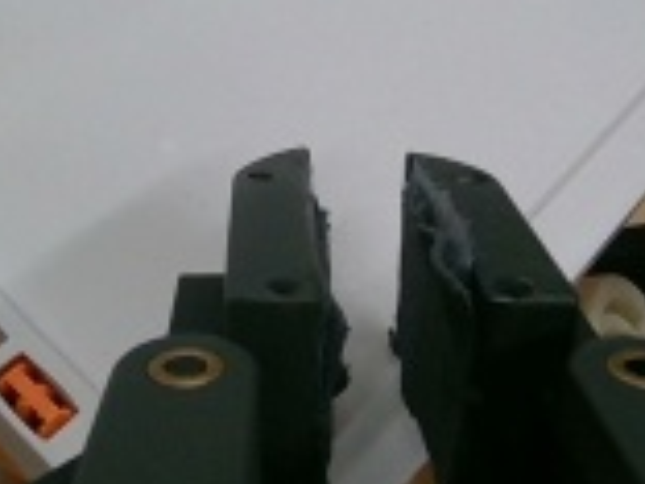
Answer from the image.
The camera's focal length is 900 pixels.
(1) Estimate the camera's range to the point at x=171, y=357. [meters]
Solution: 0.072m
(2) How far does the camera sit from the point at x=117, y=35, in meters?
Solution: 0.116m
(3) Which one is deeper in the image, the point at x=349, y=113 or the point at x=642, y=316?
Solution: The point at x=642, y=316
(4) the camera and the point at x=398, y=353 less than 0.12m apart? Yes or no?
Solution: Yes
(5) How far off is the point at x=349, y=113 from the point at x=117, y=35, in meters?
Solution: 0.032m
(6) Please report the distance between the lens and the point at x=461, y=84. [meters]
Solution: 0.125m
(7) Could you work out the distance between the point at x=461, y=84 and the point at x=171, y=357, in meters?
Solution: 0.068m
